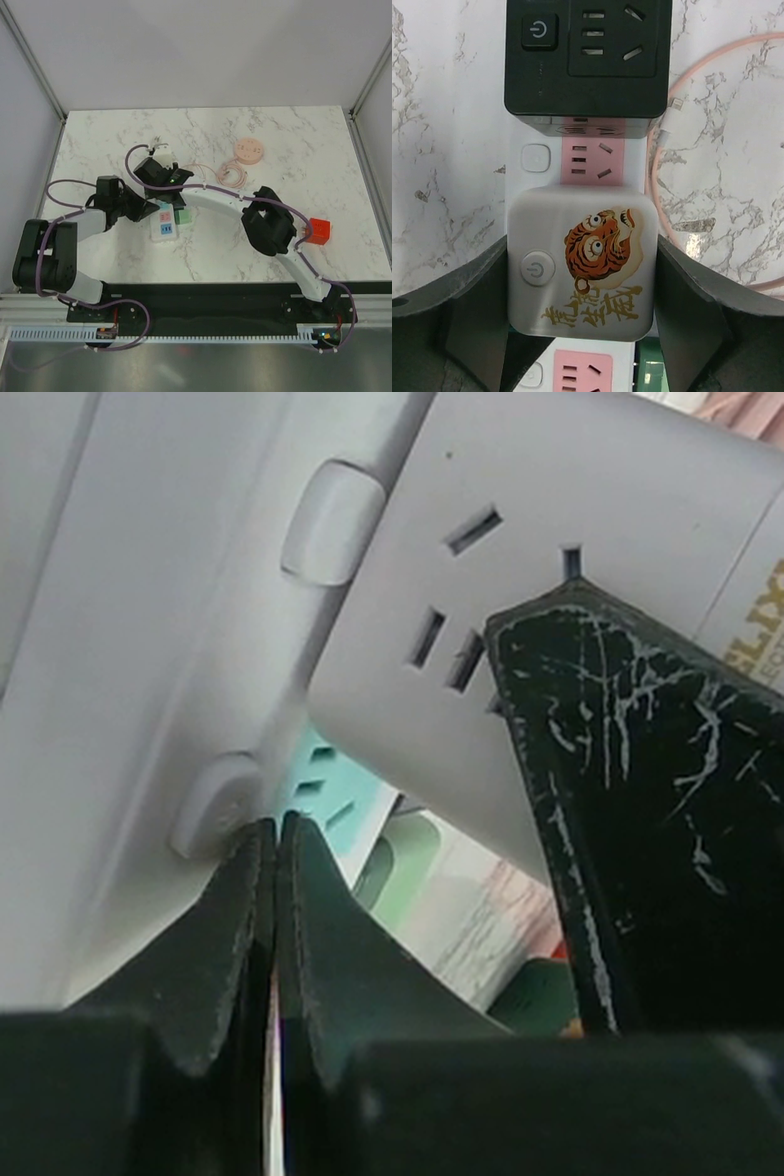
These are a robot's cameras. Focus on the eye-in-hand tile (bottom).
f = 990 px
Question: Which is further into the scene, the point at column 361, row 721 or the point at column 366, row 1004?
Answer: point at column 361, row 721

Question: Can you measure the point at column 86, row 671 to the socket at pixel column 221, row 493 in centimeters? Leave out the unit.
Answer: 3.1

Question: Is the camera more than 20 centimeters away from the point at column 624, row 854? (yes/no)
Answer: No.

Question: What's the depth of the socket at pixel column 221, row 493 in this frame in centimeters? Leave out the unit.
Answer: 11.1

